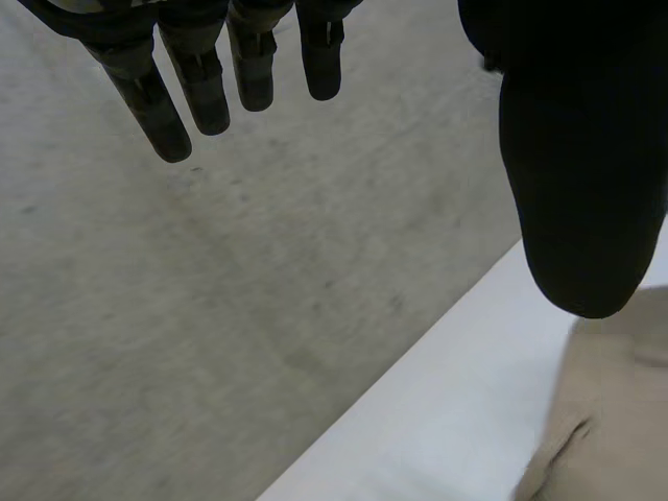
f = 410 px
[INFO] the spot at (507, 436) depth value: 34.9 centimetres
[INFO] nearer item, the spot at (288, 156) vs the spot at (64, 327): The spot at (64, 327)
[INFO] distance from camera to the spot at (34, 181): 53.3 centimetres
